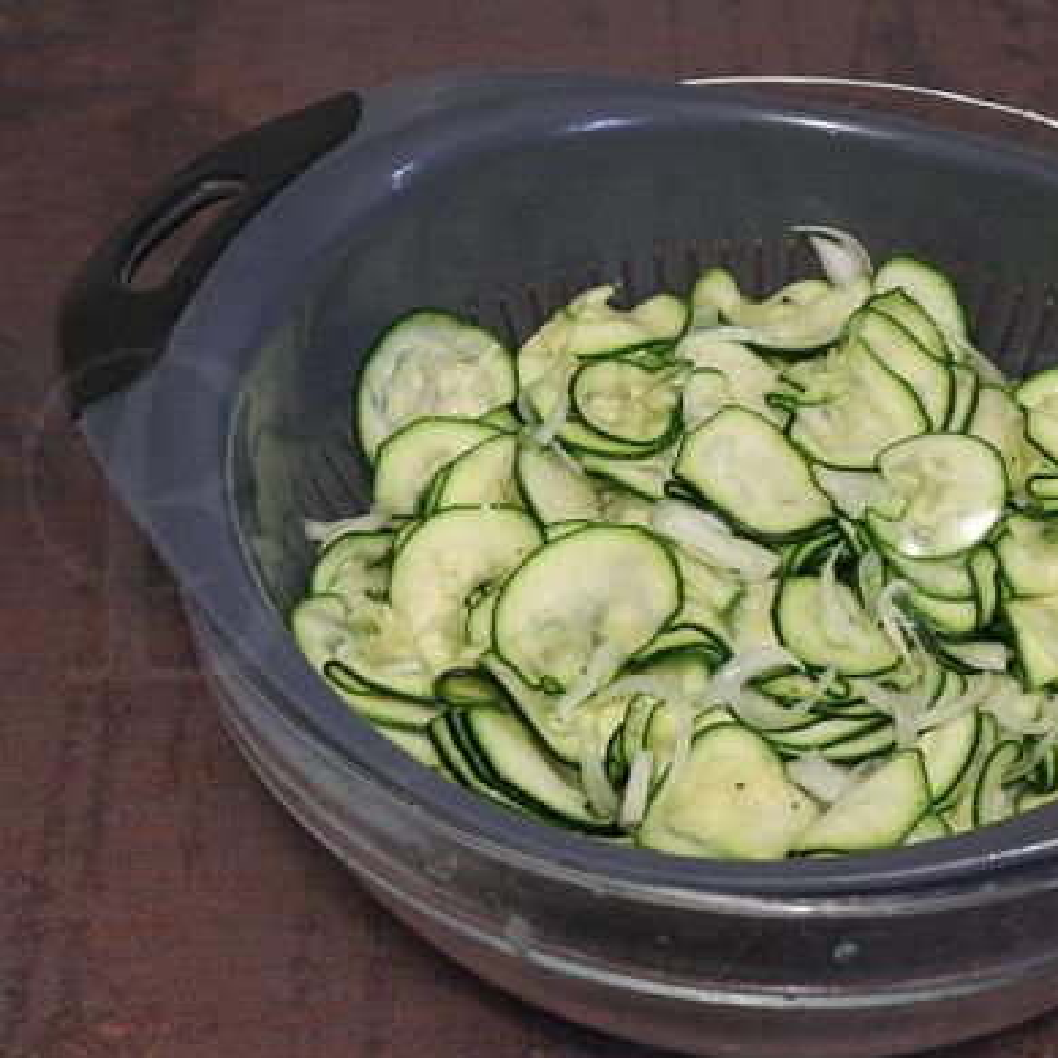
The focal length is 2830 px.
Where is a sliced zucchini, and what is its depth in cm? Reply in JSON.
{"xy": [586, 605], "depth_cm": 67.6}
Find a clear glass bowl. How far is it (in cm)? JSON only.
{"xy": [754, 936], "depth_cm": 58.7}
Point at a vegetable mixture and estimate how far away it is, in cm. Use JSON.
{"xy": [773, 569], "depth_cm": 70.9}
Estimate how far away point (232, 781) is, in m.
0.737
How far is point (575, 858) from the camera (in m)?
0.580
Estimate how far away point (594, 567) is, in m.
0.677
